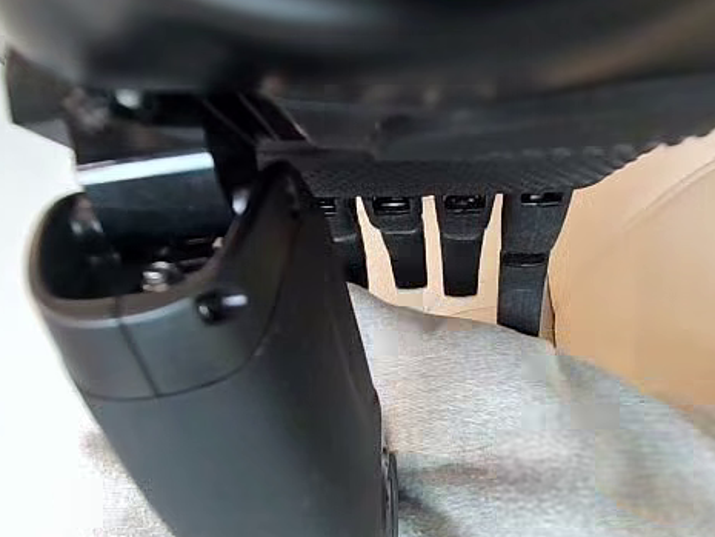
What depth would a depth sensor at the camera report for the spot at pixel (655, 437)? Report lengths in cm. A rough figure will do. Just the number.
10
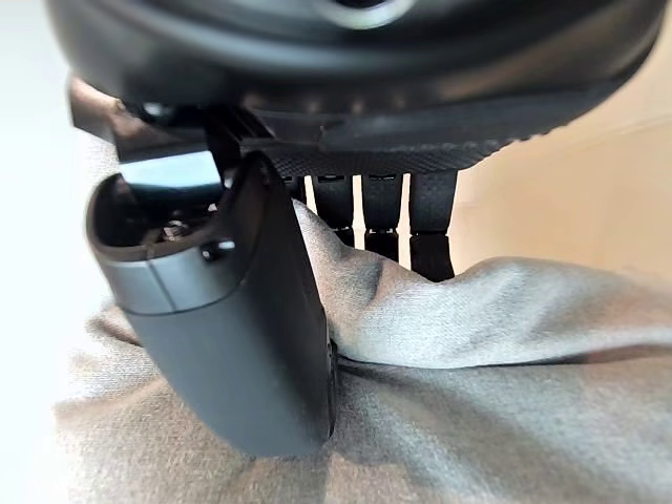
What depth would a depth sensor at the camera report for the spot at pixel (539, 393)? Report lengths in cm. A rough figure will do. Just the number.
9
